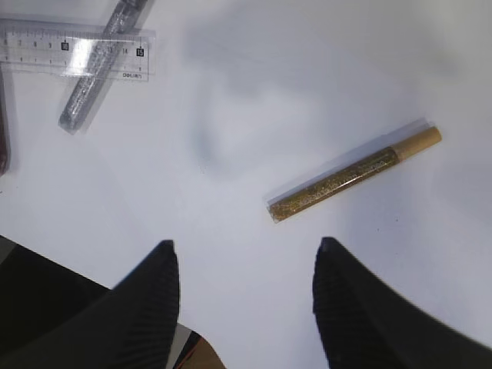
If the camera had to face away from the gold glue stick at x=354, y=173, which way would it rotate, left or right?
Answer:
left
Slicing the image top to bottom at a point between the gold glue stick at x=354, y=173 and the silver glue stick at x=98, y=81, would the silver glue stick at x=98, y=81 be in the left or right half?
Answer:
left
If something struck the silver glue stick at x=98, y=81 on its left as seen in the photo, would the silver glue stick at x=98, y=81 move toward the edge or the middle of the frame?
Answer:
the middle
